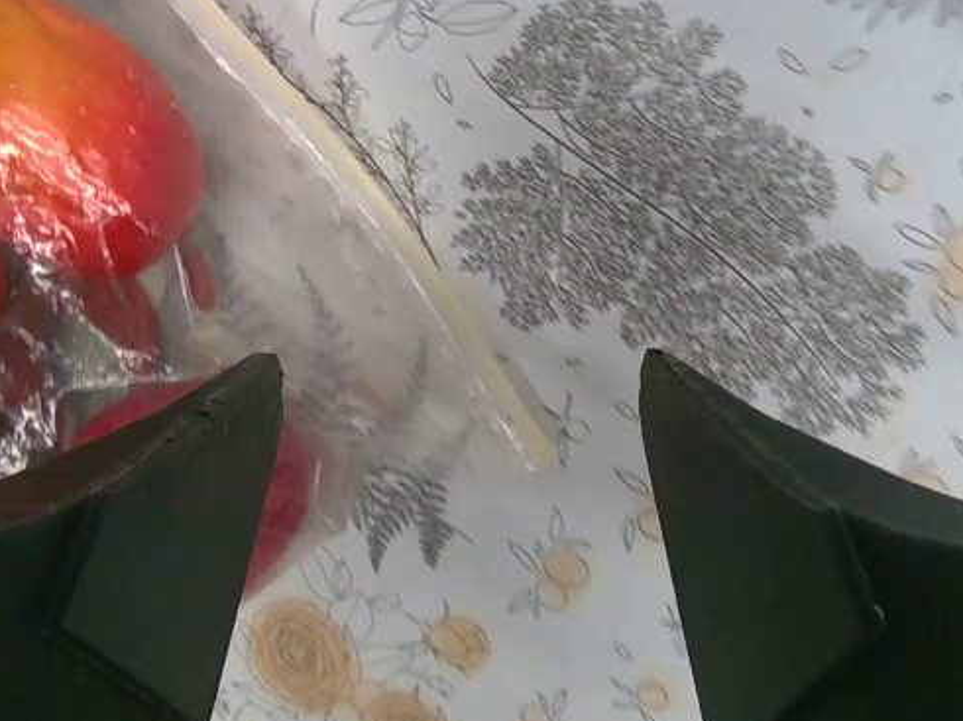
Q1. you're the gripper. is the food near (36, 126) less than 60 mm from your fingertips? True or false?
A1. False.

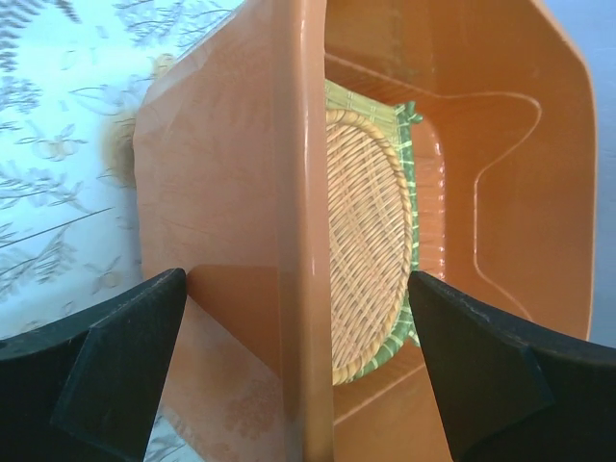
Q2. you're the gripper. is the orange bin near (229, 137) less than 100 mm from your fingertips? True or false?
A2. True.

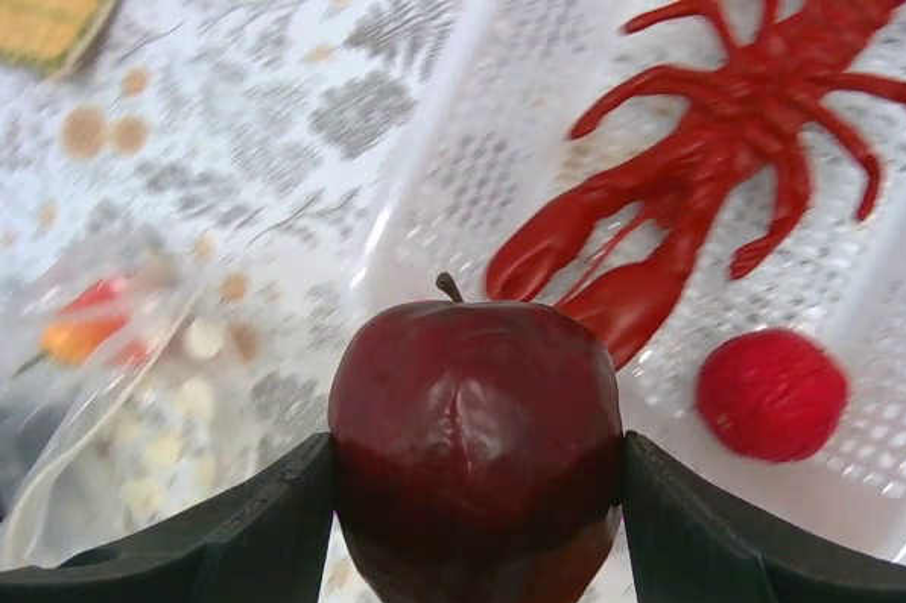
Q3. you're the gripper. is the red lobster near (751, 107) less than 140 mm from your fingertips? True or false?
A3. False.

